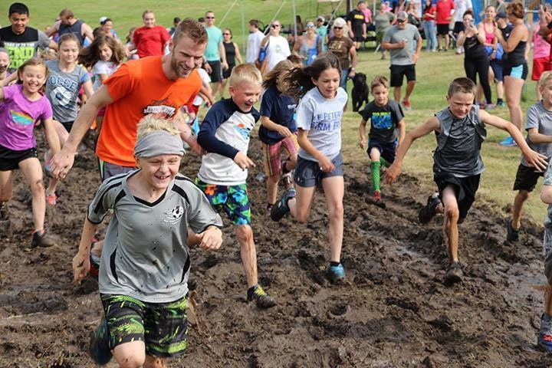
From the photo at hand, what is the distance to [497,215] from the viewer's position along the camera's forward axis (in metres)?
9.57

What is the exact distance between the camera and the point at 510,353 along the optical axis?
5.70 metres

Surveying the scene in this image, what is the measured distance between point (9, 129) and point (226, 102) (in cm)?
288

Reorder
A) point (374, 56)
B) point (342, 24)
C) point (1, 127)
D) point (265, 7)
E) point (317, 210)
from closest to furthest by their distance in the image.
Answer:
1. point (1, 127)
2. point (317, 210)
3. point (342, 24)
4. point (374, 56)
5. point (265, 7)

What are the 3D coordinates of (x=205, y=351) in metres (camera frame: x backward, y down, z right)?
(-5.74, 1.26, -0.53)

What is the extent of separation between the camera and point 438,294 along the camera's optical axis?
701 cm

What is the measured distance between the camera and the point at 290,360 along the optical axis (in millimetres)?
5562

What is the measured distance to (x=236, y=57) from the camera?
2352 cm

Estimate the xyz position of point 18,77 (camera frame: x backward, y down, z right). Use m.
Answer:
(-8.72, -1.21, -2.94)

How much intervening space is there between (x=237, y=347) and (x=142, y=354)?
5.11ft

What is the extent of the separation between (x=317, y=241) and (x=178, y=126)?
2.79 metres

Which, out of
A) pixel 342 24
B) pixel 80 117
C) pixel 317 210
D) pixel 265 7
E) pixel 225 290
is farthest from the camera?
pixel 265 7

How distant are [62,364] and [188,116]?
7.35 meters

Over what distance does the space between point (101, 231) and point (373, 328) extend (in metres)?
4.27

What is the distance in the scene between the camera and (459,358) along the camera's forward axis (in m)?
5.55

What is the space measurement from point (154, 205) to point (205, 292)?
2.57 meters

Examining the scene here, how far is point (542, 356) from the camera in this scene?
5734 millimetres

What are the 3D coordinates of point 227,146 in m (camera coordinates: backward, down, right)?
(-6.40, -0.31, -0.41)

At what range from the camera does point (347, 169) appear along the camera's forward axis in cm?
1223

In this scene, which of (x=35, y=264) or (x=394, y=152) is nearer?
(x=35, y=264)

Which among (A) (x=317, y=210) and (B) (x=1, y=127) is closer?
(B) (x=1, y=127)

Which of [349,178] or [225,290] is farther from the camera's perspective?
[349,178]

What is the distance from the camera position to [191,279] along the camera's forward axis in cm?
731
